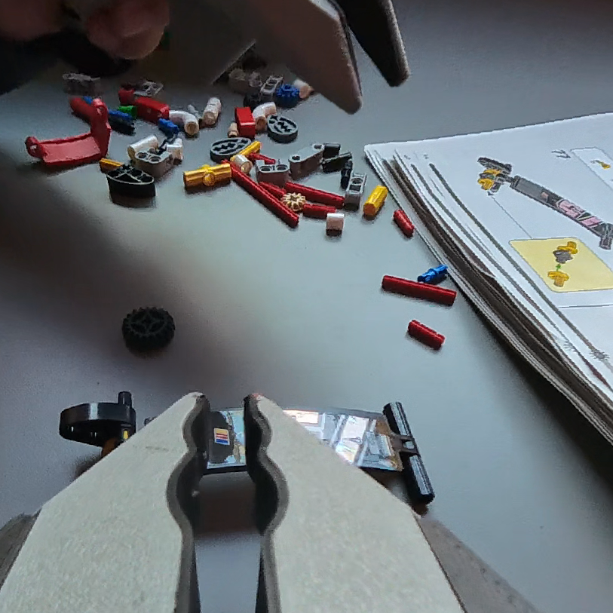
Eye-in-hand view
Measured in 3D, the distance from the black curved panel @ (x=350, y=433) to the pin @ (x=425, y=333) is 71 mm.
Along the camera's viewing axis, the pin @ (x=425, y=333) is 257 mm out.
Between point (x=58, y=579) and the axle @ (x=418, y=289), the one that lies farther from the camera is the axle @ (x=418, y=289).
